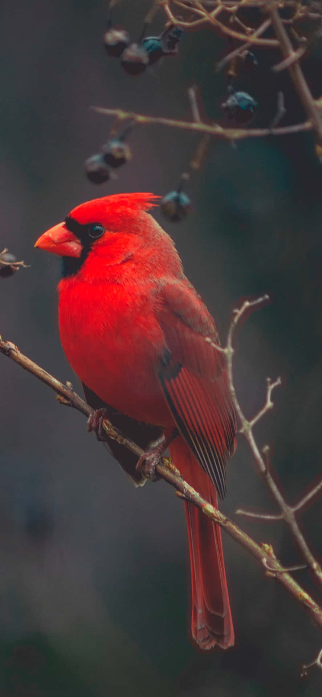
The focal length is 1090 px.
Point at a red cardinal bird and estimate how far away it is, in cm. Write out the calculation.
Position in the image: (150, 367)
Edge pixels: (95, 200), (231, 643)
Size in pixels = √((231 − 95)² + (643 − 200)²) = 463 px
True size ≈ 20.8 cm
Depth = focal length × true size ÷ size in pixels = 1090 × 20.8 ÷ 463 = 49.0 cm
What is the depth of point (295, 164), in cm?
59.7
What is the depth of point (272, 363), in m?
0.56
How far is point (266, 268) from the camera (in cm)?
58.6
